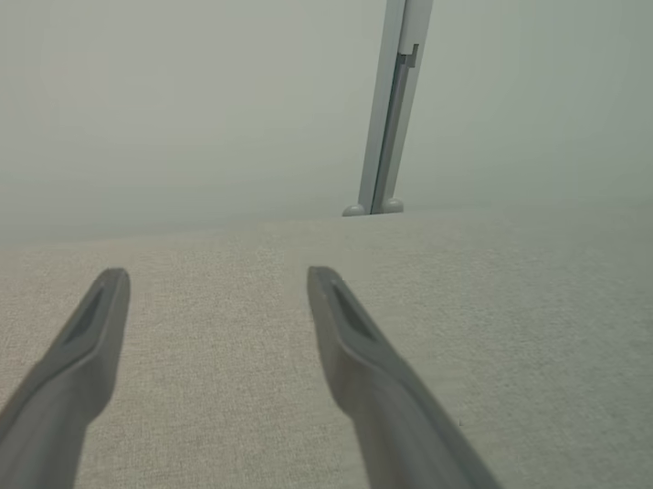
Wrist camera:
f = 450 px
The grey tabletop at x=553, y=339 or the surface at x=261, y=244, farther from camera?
the surface at x=261, y=244
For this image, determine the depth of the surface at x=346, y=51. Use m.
0.696 m
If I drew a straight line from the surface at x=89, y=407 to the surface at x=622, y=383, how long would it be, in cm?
34.0 cm
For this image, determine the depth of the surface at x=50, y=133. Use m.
0.590 m
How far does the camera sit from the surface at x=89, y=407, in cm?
7.3 cm
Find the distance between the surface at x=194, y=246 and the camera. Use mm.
427 mm
